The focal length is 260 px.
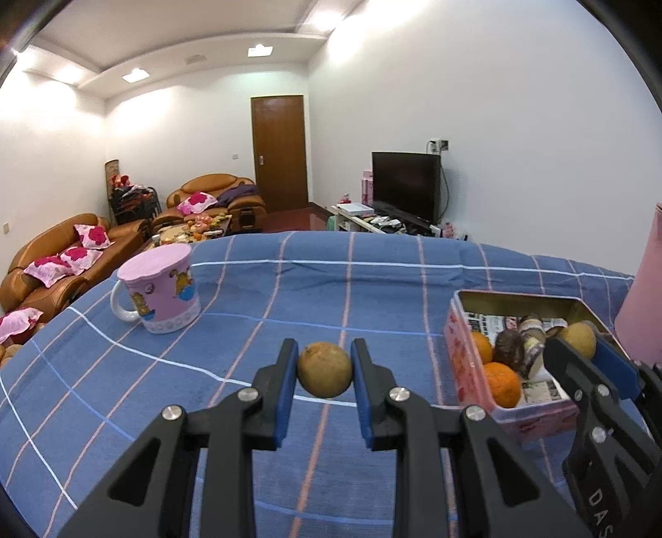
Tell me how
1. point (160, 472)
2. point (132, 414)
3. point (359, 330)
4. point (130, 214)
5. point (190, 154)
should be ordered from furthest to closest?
point (190, 154), point (130, 214), point (359, 330), point (132, 414), point (160, 472)

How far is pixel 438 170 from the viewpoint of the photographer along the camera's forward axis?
4.291 ft

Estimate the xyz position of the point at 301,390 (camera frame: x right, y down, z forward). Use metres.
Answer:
(-0.018, 0.088, 0.194)

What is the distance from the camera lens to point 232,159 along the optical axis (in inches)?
142.43

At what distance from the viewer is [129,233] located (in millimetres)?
2445

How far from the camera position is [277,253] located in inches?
13.24

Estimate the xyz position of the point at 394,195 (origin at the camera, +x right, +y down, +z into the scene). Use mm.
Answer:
(534, -662, 1780)

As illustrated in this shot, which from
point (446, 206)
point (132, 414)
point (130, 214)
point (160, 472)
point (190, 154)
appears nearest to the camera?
point (160, 472)

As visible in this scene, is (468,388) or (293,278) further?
(293,278)

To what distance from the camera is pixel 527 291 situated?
0.251m

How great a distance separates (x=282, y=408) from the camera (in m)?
0.076

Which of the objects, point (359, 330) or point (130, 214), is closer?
point (359, 330)

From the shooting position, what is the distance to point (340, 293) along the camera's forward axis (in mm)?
301

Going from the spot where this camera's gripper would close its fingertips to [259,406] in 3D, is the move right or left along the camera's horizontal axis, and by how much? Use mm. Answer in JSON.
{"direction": "left", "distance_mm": 21}

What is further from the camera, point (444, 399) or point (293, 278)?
point (293, 278)

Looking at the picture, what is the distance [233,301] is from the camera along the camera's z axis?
1.033 feet

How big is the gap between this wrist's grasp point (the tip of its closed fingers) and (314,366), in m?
0.028

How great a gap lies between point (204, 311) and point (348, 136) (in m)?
2.910

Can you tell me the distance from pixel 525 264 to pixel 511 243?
1.078m

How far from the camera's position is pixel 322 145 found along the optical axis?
3405mm

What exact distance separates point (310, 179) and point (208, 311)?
4.339 metres

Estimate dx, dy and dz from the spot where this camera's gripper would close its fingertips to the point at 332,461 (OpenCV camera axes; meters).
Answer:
(0.006, 0.083, 0.007)

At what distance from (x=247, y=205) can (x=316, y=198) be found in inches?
58.04

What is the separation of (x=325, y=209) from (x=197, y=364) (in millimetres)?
3807

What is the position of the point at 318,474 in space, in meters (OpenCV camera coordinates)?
(-0.003, 0.122, 0.129)

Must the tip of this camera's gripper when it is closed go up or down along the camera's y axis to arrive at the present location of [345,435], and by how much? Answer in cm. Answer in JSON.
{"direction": "down", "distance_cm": 7.3}

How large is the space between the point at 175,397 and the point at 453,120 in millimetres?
1773
